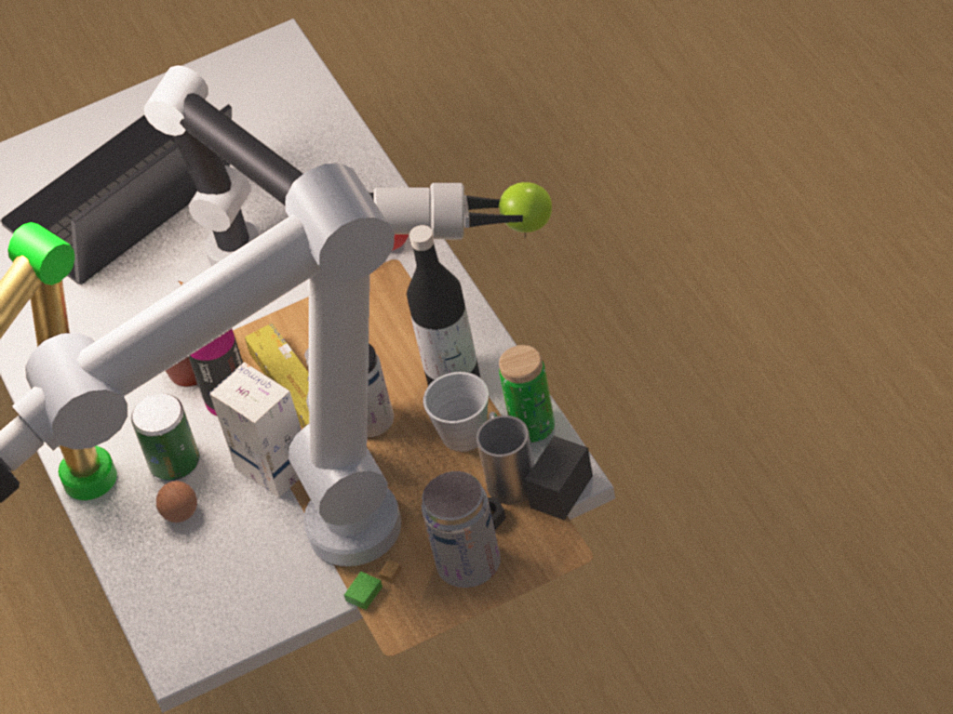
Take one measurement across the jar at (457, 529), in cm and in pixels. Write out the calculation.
Physical size ≈ 8.3 cm
Opposite edges: (429, 537), (491, 521)
Size in pixels = √((491 - 429)² + (537 - 521)²) = 64 px
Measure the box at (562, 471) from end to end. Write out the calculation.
Physical size ≈ 10.5 cm
Opposite edges: (538, 510), (580, 444)
Size in pixels = √((580 - 538)² + (510 - 444)²) = 78 px
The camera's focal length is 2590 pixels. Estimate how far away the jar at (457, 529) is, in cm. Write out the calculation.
Depth = focal length · physical size / size in pixels = 2590 · 8.3 / 64 = 335.9 cm
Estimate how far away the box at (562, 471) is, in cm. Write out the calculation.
Depth = focal length · physical size / size in pixels = 2590 · 10.5 / 78 = 348.7 cm
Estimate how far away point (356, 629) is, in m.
4.310
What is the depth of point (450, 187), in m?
3.506
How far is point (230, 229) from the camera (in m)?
3.793
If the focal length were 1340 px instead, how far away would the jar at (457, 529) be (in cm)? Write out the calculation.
Depth = focal length · physical size / size in pixels = 1340 · 8.3 / 64 = 173.8 cm
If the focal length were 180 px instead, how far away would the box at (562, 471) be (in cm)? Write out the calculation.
Depth = focal length · physical size / size in pixels = 180 · 10.5 / 78 = 24.2 cm
